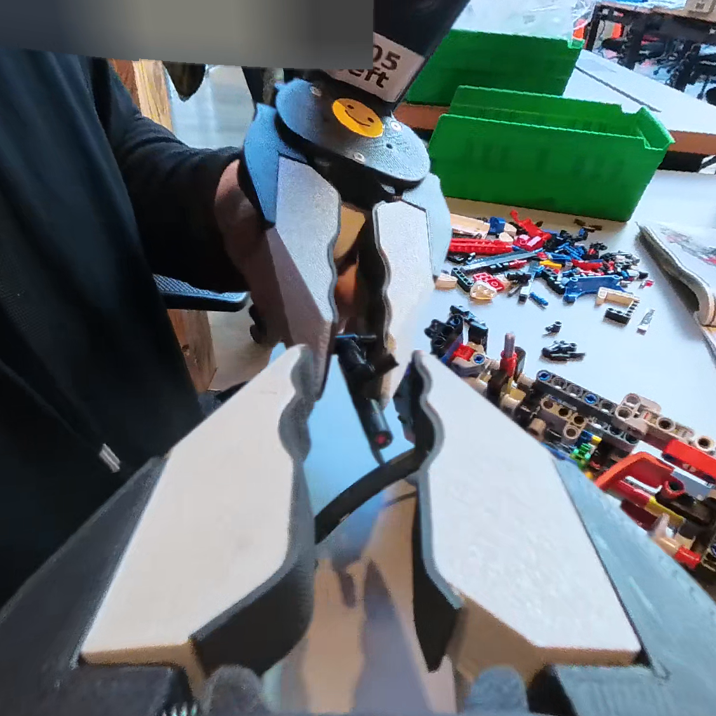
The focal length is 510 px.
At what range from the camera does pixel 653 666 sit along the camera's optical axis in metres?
0.058

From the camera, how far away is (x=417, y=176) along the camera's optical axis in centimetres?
23.8

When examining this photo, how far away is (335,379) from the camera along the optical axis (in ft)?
1.285

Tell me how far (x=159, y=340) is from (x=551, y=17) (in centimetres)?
84.3

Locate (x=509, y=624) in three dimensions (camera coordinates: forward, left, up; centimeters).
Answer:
(6.3, -2.0, -3.5)

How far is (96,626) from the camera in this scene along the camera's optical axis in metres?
0.063

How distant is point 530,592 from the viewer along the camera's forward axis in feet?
0.222

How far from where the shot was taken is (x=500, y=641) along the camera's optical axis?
6.2cm

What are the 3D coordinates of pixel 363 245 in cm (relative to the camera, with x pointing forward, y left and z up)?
(21.7, -0.2, 4.5)

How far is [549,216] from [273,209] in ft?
1.961

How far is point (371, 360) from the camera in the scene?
0.173 m

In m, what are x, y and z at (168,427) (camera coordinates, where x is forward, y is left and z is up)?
(0.309, 0.115, -0.044)

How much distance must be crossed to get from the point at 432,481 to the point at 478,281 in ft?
1.534

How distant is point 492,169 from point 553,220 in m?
0.104

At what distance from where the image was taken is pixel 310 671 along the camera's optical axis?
222mm

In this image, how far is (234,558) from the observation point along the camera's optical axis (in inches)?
2.85
